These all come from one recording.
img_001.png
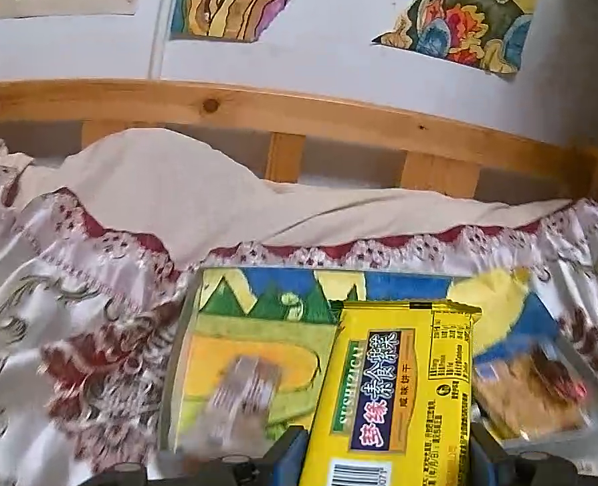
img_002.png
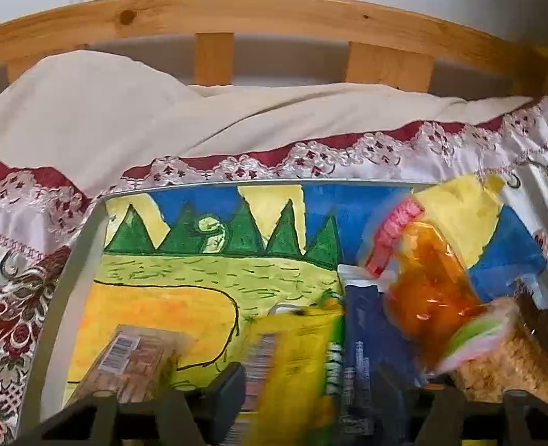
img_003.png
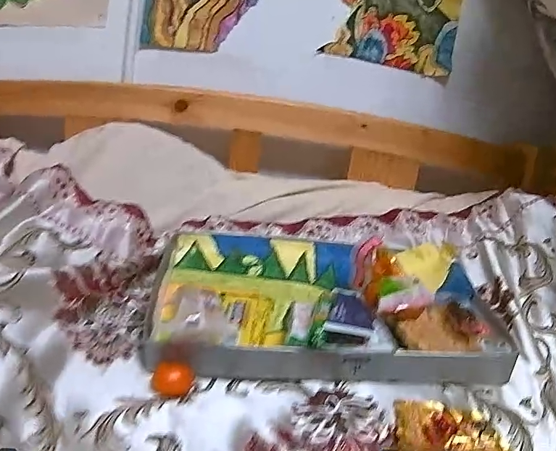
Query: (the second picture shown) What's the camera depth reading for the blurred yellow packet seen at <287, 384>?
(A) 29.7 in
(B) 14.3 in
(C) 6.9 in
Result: C
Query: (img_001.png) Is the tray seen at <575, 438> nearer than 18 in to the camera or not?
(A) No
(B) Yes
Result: B
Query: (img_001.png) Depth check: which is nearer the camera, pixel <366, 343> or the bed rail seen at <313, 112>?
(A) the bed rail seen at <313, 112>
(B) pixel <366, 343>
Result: B
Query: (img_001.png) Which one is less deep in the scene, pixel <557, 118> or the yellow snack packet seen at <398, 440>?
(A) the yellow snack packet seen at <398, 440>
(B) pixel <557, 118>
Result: A
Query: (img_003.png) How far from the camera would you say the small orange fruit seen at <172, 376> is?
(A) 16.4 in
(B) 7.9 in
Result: A
